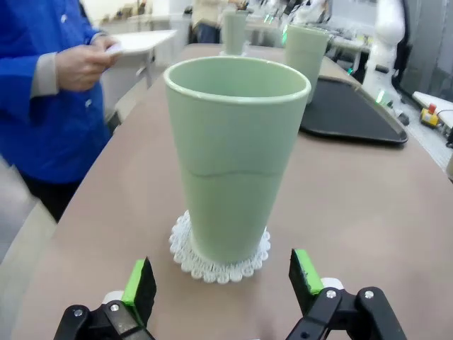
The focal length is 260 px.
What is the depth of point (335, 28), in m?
2.238
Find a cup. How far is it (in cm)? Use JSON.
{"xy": [233, 156], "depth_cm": 13.4}
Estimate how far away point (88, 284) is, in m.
0.196
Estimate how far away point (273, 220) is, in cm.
26.9
